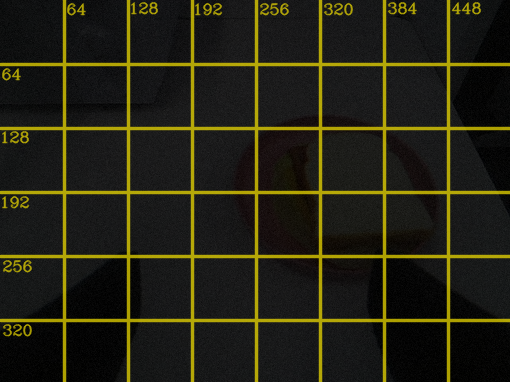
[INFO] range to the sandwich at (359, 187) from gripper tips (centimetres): 28
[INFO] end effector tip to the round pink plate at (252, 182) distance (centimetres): 32
